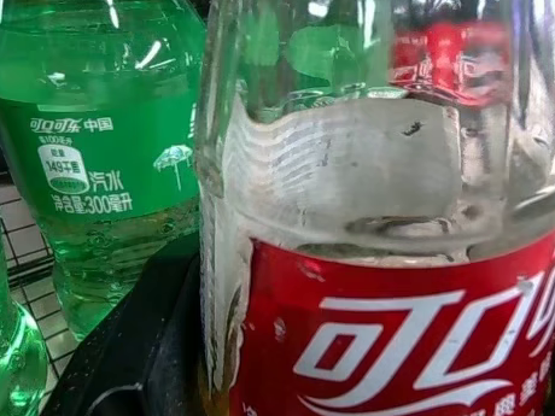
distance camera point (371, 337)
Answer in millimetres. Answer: Around 55 mm.
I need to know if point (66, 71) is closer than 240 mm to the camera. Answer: Yes.
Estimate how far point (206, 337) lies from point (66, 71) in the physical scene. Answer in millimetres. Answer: Around 73 mm.
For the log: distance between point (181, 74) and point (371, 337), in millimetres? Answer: Around 87 mm.
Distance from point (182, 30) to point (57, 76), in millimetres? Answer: Around 33 mm.
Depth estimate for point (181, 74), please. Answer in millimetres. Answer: Around 119 mm.
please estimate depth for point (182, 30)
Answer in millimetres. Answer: Around 123 mm.
